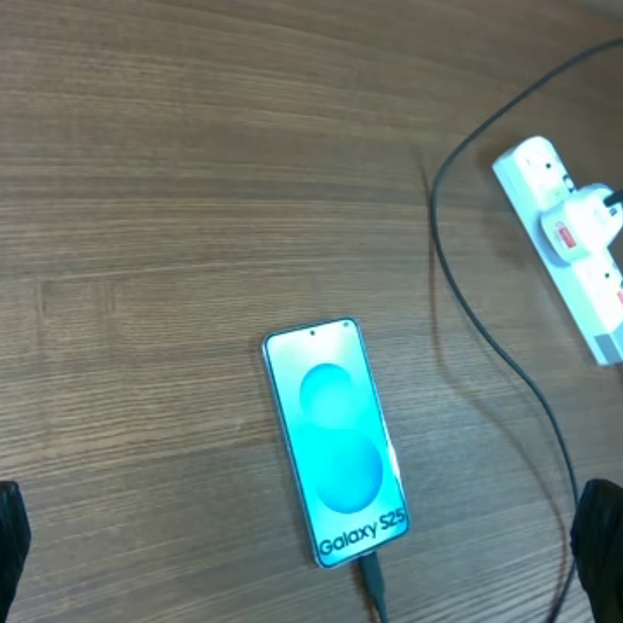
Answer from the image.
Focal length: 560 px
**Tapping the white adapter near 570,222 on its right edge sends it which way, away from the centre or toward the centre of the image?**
Toward the centre

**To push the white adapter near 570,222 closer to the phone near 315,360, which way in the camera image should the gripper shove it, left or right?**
Left

